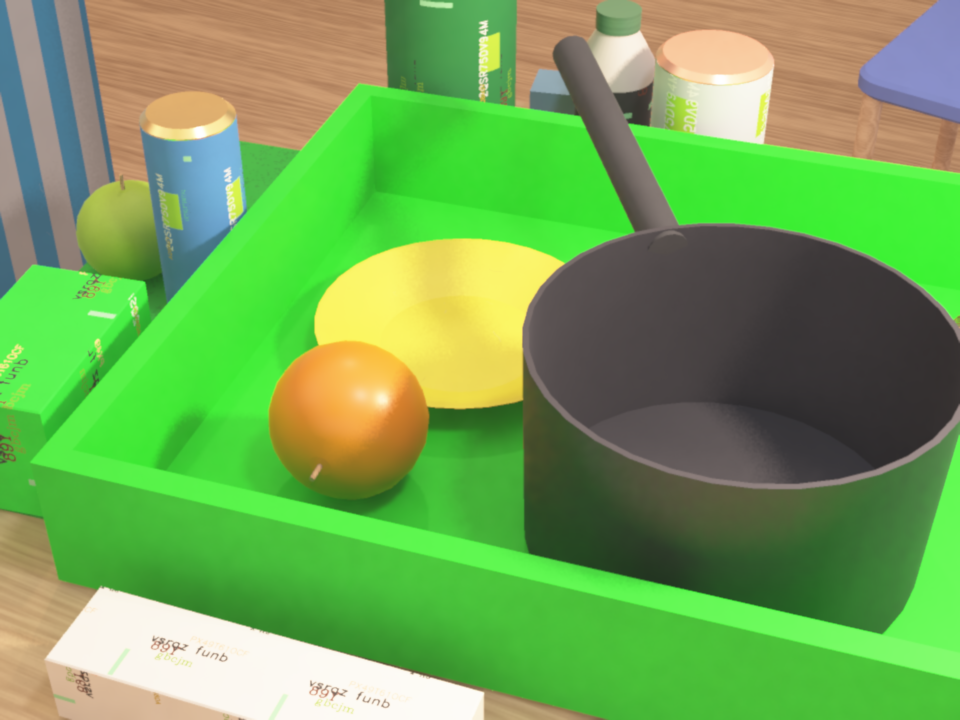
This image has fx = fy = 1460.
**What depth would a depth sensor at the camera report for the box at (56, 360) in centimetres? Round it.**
About 73 cm from the camera.

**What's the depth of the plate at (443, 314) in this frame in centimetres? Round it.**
About 87 cm from the camera.

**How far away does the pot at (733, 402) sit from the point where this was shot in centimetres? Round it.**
80 cm, roughly.

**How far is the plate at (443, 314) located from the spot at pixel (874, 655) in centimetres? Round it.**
Around 38 cm.

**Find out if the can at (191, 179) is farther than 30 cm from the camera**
yes

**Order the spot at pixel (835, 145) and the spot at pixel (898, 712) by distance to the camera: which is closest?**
The spot at pixel (898, 712) is nearer the lens.

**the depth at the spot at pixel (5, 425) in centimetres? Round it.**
Roughly 71 cm from the viewpoint.

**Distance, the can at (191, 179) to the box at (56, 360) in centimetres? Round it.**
Around 14 cm, point to point.

